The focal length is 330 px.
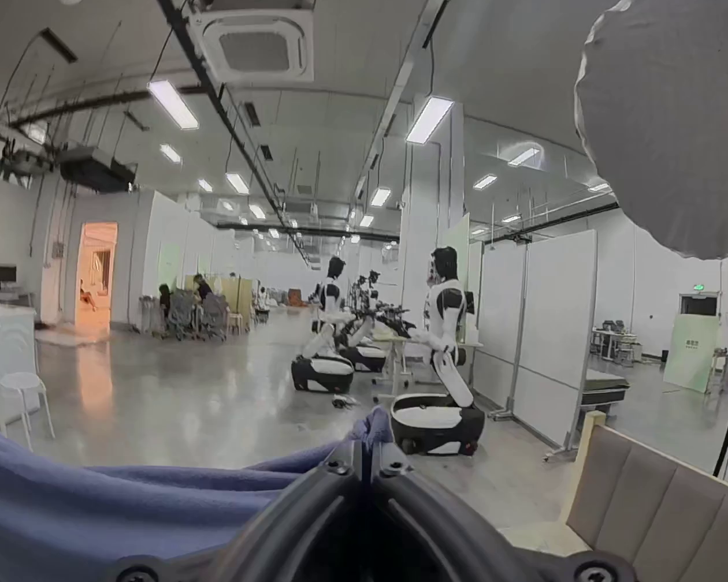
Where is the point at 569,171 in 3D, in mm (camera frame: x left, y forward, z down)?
(-5277, 7103, -3146)

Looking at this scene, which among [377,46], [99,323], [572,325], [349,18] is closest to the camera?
[572,325]

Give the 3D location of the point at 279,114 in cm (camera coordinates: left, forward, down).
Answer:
(193.3, 679.6, -410.3)

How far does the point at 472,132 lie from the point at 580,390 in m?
6.436

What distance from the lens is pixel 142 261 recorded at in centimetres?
601.8

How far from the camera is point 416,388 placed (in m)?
4.094

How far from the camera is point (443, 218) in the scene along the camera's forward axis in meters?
6.071

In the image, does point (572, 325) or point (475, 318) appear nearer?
point (572, 325)

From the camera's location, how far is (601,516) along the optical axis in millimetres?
616

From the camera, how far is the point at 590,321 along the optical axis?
210.2 centimetres

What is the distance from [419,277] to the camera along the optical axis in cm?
603.1

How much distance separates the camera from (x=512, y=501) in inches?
62.46

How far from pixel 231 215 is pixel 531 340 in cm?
773.4

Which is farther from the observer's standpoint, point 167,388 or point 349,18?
point 349,18

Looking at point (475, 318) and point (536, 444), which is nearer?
point (536, 444)

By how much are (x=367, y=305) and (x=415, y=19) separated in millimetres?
4278

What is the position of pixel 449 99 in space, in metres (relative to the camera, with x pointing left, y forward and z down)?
(-0.971, 3.290, -2.199)

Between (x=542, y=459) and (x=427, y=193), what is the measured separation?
5.111m

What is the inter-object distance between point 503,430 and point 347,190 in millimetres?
7404

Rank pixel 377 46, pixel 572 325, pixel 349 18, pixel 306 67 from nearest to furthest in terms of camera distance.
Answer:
pixel 572 325, pixel 306 67, pixel 349 18, pixel 377 46

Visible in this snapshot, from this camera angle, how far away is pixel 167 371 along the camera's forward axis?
379.2 cm

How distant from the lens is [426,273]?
6.027m

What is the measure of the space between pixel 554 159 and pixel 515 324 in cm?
624.5
